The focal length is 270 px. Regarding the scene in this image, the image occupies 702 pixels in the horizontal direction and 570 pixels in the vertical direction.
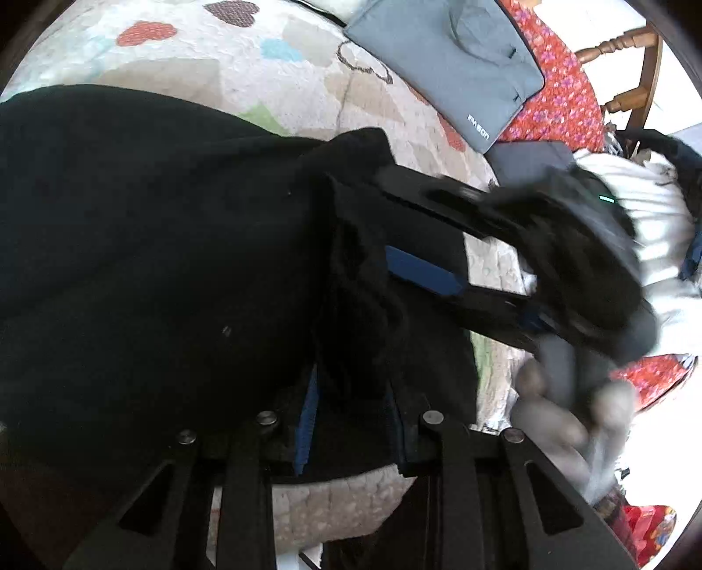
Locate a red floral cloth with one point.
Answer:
(557, 95)

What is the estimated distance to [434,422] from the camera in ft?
0.240

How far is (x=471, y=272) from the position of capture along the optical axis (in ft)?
0.995

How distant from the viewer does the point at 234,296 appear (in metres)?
0.107

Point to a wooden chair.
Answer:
[648, 76]

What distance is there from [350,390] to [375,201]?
116mm

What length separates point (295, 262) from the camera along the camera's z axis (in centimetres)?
12.6

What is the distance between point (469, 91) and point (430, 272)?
454 millimetres

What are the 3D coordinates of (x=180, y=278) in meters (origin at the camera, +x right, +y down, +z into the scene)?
(-0.067, -0.006, 0.092)

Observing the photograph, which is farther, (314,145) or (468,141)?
(468,141)

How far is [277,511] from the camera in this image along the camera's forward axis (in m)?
0.127

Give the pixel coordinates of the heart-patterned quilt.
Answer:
(196, 66)

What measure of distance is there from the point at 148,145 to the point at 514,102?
2.097 feet

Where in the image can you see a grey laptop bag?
(460,58)

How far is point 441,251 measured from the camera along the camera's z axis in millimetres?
216

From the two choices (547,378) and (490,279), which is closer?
(547,378)

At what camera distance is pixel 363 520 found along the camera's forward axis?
6.89 inches

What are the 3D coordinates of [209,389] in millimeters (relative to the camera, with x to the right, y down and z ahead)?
(-58, 39, 96)

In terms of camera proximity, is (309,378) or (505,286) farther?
(505,286)

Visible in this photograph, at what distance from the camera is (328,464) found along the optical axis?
0.130 meters

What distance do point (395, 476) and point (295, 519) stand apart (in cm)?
9.3

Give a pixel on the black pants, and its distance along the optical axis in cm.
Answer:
(152, 245), 8.4 cm
